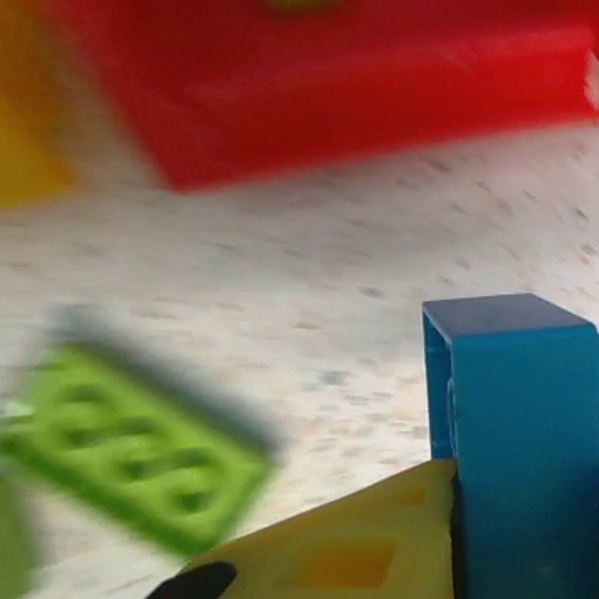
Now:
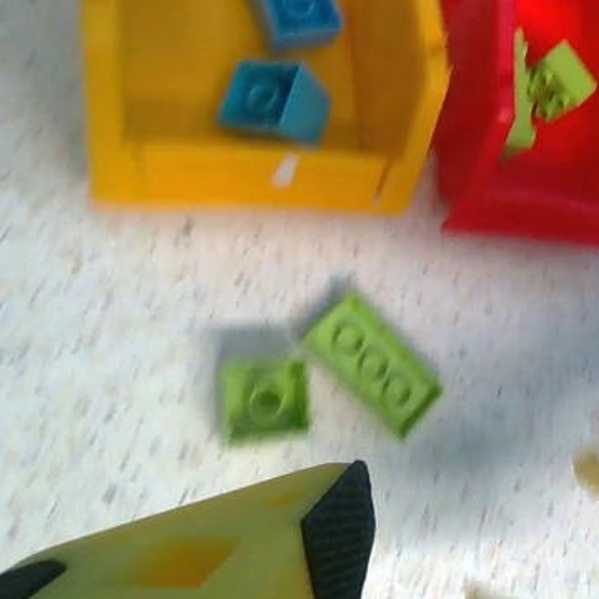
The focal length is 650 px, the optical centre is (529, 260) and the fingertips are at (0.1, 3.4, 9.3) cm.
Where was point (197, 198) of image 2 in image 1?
out of view
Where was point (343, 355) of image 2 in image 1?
[74, 447]
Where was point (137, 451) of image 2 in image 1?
out of view
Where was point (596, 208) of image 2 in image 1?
[499, 44]
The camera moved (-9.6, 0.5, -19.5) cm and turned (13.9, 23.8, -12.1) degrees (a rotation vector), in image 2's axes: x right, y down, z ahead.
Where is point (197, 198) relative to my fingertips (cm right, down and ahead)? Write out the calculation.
Same point in image 1: out of view, so can't triangulate
Depth ≈ 24.1 cm
Right of the camera = (x - centre x) · depth / focal length = (197 - 529) · 24.1 / 650 = -12.3 cm
Down from the camera = (y - centre y) · depth / focal length = (198 - 260) · 24.1 / 650 = -2.3 cm
Offset = (right, down, depth) - fingertips = (-12.3, -2.3, 24.1) - (0.1, 3.4, 9.3) = (-12.4, -5.7, 14.8) cm
Would closing now pinch that exact spot? no
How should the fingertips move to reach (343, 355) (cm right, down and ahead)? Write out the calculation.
Same point in image 1: (74, 447)
Lens distortion: small
Corrected for the turn = (74, 447) rotated by (-13.9, -23.8, 12.1) degrees = (-765, 600)
Shift in x = -765 - 343 = -1108 px
Pixels from centre = -765 - 529 = -1294 px
Depth = (focal length · move right - pixels from centre · move ahead) / shift = (650 · (-9.6) - (-1294) · (-19.5)) / (-1108) = (-6240 - 25233) / (-1108) = -31473 / (-1108) = 28.4 cm
Right of the camera = (x - centre x) · depth / focal length = (343 - 529) · 28.4 / 650 = -8.1 cm
Down from the camera = (y - centre y) · depth / focal length = (355 - 260) · 28.4 / 650 = 4.2 cm
Offset = (right, down, depth) - fingertips = (-8.1, 4.2, 28.4) - (0.1, 3.4, 9.3) = (-8.2, 0.8, 19.1) cm
Would closing now pinch that exact spot? no
